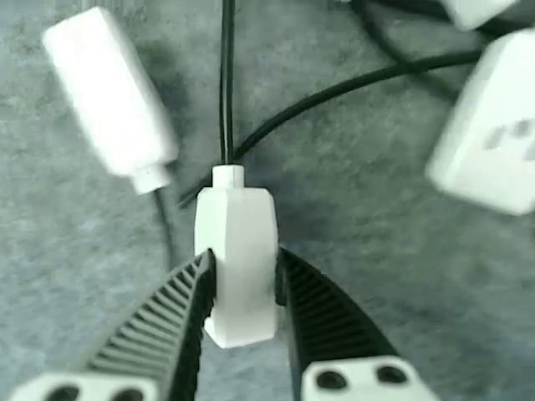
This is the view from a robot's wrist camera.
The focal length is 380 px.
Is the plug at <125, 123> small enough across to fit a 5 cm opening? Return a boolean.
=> true
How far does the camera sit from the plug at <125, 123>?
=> 0.112 m
